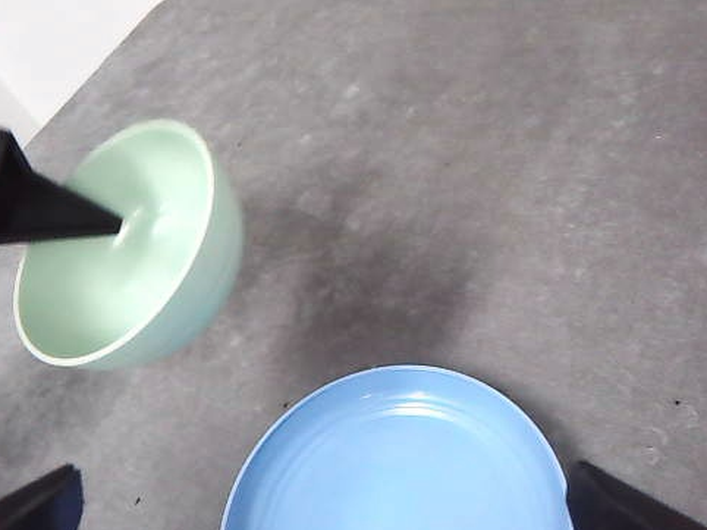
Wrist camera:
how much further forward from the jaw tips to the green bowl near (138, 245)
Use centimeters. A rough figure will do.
Roughly 29 cm ahead of the tips.
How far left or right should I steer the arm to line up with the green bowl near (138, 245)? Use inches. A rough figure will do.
Should be 5 in to the left.
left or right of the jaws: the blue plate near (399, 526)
Looks like right.
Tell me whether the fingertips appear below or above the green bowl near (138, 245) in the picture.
In the picture, the fingertips are below the green bowl near (138, 245).
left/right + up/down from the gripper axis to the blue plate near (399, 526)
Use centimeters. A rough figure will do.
The gripper should go 4 cm to the right and 17 cm down.
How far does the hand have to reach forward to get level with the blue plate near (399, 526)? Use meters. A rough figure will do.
The blue plate near (399, 526) is 0.21 m ahead.
